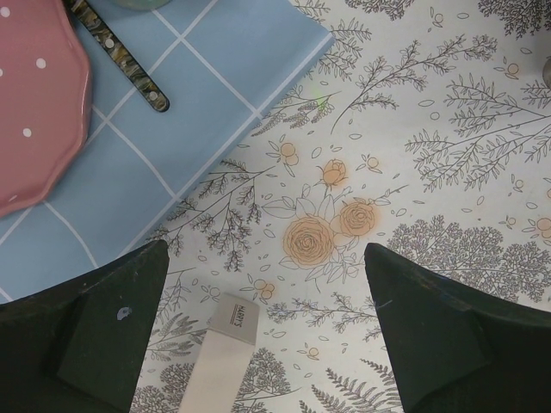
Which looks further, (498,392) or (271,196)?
(271,196)

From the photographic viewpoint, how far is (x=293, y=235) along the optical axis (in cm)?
26.2

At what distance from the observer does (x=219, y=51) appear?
0.240m

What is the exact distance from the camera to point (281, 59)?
22.9 cm

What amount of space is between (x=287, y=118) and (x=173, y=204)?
0.104 meters

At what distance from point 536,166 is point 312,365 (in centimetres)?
23.0

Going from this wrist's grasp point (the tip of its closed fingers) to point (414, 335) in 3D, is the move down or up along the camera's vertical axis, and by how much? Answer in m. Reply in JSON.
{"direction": "down", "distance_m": 0.020}

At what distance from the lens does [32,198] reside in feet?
0.788

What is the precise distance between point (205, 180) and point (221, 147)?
1.35 inches

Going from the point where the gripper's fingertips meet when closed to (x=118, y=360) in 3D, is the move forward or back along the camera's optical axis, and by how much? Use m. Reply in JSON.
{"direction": "back", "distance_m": 0.047}

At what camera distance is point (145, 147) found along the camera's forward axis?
0.250 m

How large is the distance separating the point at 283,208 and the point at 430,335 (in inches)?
6.87

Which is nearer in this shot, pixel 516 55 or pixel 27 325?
pixel 27 325

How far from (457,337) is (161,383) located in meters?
0.274

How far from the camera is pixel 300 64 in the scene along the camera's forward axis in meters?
0.225

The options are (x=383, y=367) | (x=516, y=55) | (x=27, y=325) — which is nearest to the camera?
(x=27, y=325)

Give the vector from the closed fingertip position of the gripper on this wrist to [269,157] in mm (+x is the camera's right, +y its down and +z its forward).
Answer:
(2, -57, 104)

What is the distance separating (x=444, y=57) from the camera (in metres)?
0.238

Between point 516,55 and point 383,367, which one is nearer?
point 516,55

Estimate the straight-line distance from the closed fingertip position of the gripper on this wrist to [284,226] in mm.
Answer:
112

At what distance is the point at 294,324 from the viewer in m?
0.272

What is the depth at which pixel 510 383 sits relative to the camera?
2.47 inches

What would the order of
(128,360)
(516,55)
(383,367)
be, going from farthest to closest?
(383,367) → (516,55) → (128,360)

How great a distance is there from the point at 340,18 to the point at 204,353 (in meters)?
0.247

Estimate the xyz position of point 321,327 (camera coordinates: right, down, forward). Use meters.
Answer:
(0.043, 0.095, 0.272)

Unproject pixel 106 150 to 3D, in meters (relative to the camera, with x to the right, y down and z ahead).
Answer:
(-0.123, -0.045, 0.254)

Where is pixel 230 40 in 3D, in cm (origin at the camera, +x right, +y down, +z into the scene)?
(-2.7, -12.0, 23.8)
